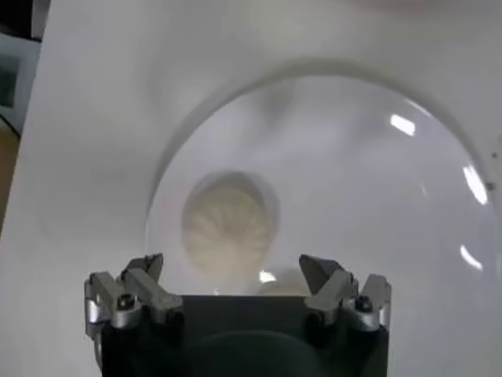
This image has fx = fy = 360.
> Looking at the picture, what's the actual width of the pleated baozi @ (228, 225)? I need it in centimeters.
8.2 centimeters
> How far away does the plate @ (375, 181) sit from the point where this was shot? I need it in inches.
13.2 inches
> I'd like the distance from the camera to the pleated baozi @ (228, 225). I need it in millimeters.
336 millimeters
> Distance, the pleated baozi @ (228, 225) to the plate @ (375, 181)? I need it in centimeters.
14.2 centimeters
